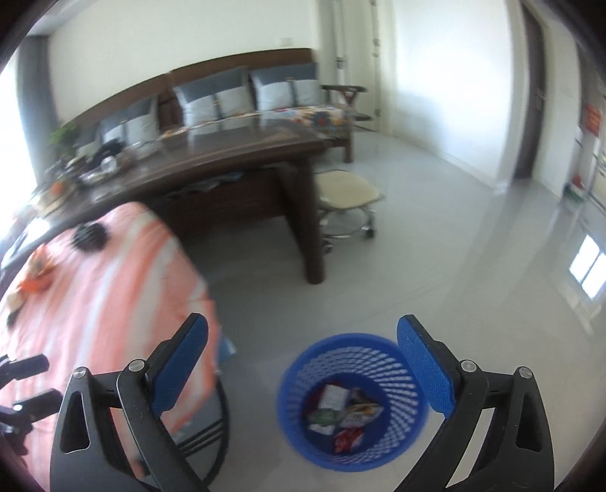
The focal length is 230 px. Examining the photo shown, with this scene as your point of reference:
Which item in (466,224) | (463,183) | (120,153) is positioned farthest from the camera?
(463,183)

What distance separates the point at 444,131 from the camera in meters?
1.646

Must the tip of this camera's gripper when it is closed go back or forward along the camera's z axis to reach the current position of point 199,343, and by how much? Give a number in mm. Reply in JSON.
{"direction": "back", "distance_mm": 33}

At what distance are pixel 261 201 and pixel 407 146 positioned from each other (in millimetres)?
1893

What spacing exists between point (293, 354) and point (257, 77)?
76.67 inches

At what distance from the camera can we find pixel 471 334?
58.6 cm

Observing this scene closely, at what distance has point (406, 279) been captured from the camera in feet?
2.607

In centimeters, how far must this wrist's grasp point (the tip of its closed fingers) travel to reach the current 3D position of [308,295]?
66.1

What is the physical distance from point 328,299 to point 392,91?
2.473 m

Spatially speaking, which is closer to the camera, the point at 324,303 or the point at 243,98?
the point at 324,303

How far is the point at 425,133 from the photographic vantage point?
189.0 cm

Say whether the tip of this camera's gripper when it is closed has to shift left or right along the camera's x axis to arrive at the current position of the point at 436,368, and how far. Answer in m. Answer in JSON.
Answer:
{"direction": "right", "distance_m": 0.049}

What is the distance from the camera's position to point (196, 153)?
55.4cm

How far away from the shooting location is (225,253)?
96.2cm

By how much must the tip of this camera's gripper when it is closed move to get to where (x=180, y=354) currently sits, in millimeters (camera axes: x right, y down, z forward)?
(-50, 6, -50)

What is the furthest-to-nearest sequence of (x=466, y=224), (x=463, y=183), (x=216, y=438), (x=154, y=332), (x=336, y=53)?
(x=336, y=53), (x=463, y=183), (x=466, y=224), (x=216, y=438), (x=154, y=332)

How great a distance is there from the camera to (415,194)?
1261 millimetres

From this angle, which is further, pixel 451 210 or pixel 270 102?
pixel 270 102

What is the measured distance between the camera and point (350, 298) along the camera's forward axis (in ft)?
2.483

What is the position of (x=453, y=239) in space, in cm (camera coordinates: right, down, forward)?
(72.8, -5.3, 94.2)

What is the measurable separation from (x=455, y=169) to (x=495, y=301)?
1425 mm

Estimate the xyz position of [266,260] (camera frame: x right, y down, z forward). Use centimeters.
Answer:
(-13.7, 3.8, 92.0)

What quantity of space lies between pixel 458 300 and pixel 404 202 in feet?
2.205

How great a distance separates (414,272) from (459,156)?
154.5cm

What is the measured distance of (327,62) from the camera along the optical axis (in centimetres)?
239.1

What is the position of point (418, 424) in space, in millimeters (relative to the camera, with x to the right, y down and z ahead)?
(185, 272, 255)
